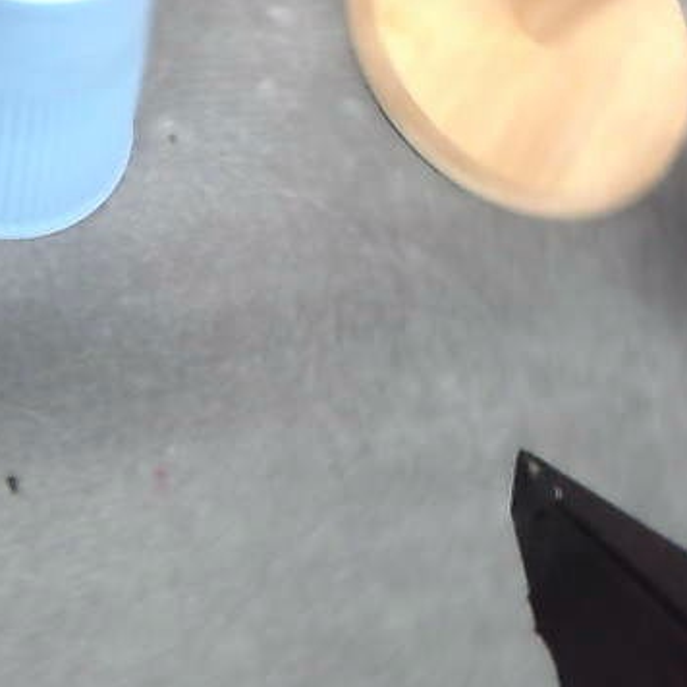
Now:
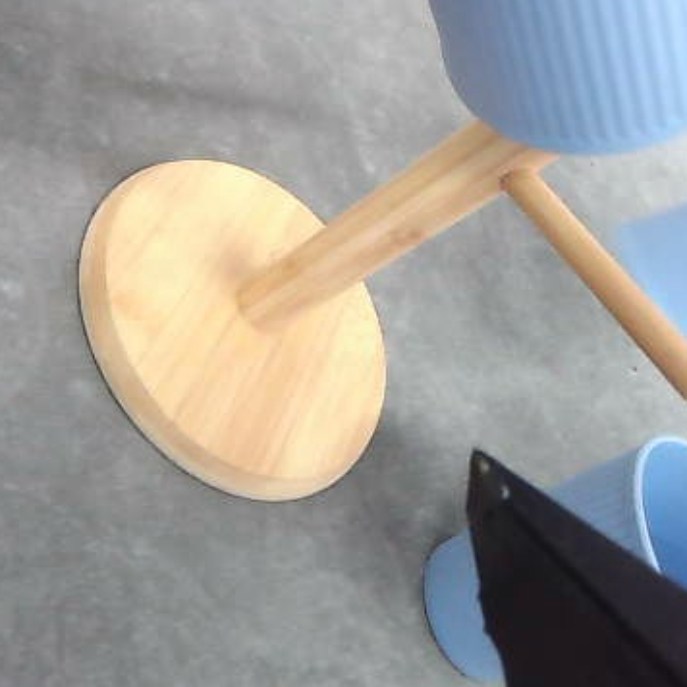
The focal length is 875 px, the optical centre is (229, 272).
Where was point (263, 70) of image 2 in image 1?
out of view
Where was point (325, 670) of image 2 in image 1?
[606, 378]
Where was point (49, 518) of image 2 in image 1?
[325, 223]
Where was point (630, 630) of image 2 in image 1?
on the gripper
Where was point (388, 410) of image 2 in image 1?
out of view
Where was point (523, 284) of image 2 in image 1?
out of view
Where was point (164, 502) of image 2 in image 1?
[437, 215]
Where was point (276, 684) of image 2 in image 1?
[553, 384]
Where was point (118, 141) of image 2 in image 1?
out of view
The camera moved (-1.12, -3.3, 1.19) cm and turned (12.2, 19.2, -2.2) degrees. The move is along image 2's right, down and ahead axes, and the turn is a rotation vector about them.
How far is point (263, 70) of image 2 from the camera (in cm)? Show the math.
In image 1: out of view, so can't triangulate
Estimated depth ≈ 47.4 cm
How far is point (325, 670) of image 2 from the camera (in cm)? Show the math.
In image 1: (606, 378)
Lens distortion: small
With the camera's turn undone = (606, 378) rotated by (-12.2, -19.2, 2.2) degrees = (293, 568)
Disparity in y = 568 − 670 = -102 px
Pixels from centre = 568 − 272 = 296 px
Depth = (focal length × move down − pixels from centre × move ahead) ÷ disparity = (875 × (-3.3) − 296 × 1.19) ÷ (-102) = (-2887.5 − 352.24) ÷ (-102) = -3239.74 ÷ (-102) = 31.8 cm
